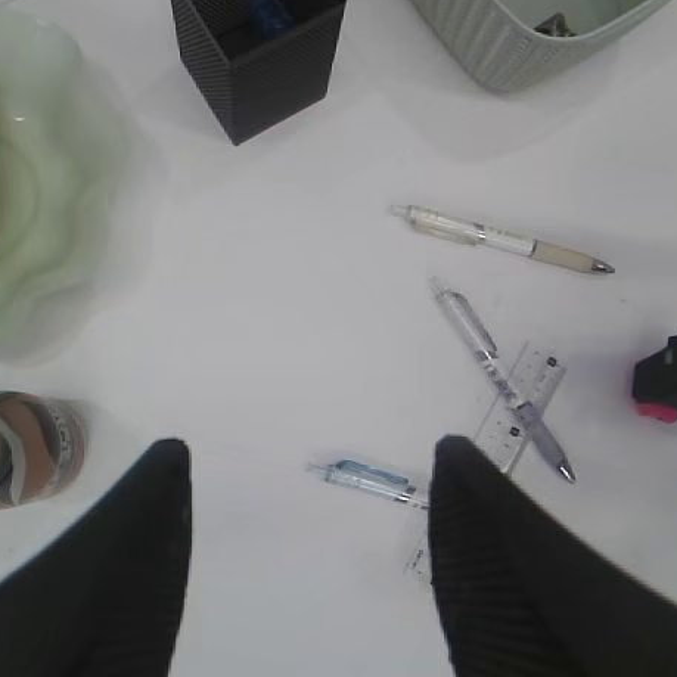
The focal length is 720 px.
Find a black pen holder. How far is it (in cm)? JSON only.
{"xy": [255, 78], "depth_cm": 39.5}
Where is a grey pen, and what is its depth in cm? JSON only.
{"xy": [459, 309], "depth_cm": 45.2}
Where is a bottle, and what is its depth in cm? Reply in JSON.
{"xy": [3, 449], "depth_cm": 31.1}
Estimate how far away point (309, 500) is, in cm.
43.1
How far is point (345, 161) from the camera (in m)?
0.474
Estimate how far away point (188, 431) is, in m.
0.435
